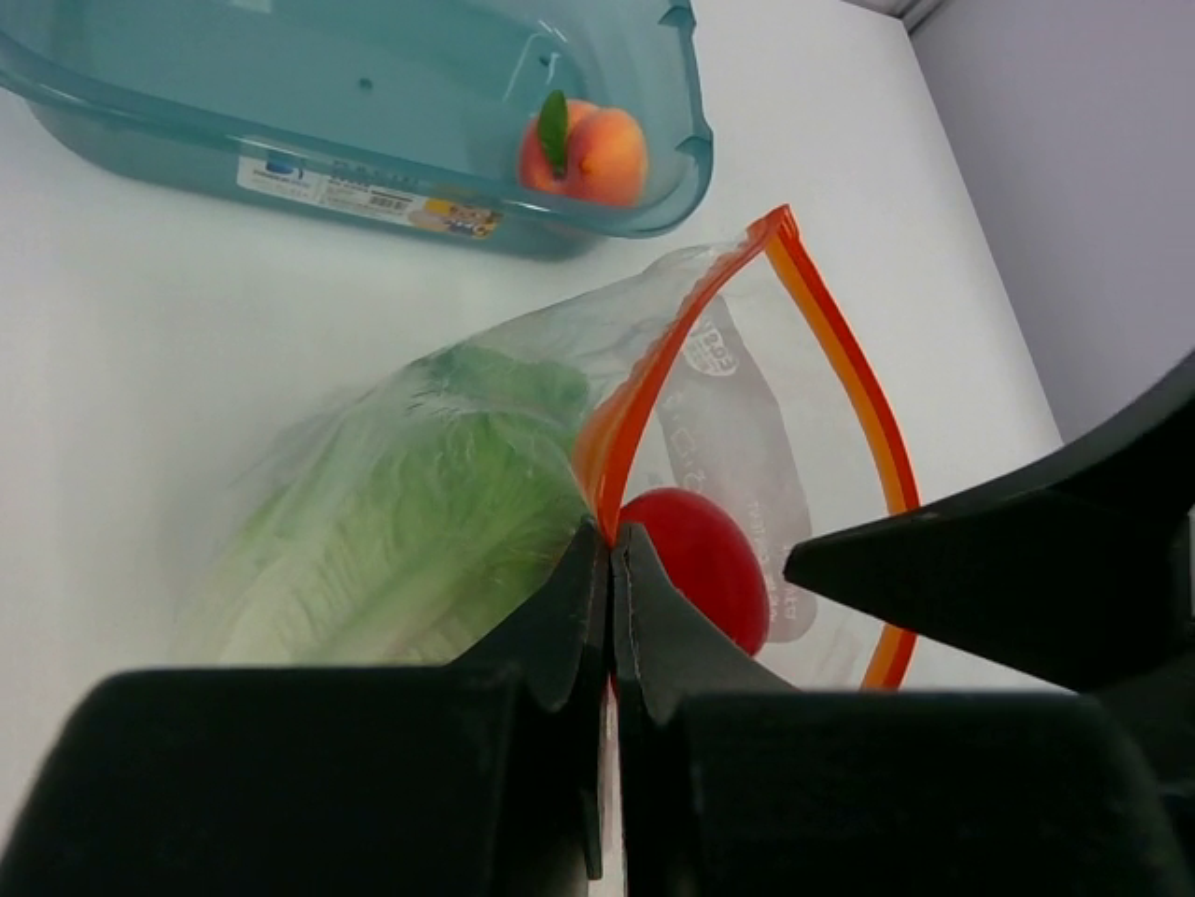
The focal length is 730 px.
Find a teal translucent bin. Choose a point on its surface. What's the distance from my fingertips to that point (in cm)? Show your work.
Where the fingertips would meet: at (611, 544), depth ≈ 14.9 cm
Teal translucent bin: at (379, 113), depth ≈ 42.2 cm
Ahead = object depth - fingertip depth = 42.2 - 14.9 = 27.3 cm
Right of the fingertips ≈ -13.3 cm
Down from the fingertips ≈ -21.5 cm
Distance = sqrt(ahead^2 + right^2 + down^2) = sqrt(27.3^2 + (-13.3)^2 + (-21.5)^2) = 37.2 cm
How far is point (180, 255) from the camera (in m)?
0.346
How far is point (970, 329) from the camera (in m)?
0.631
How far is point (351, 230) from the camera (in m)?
0.390
